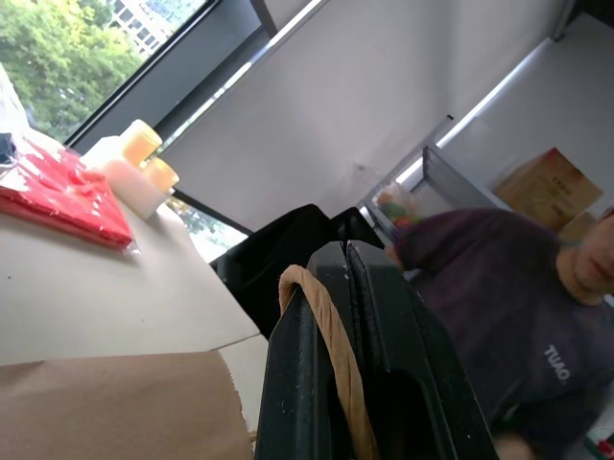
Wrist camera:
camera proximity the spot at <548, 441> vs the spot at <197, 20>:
The spot at <548, 441>
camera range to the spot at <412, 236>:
93.1 cm
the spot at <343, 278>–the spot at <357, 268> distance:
0.6 cm
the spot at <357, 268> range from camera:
7.9 cm
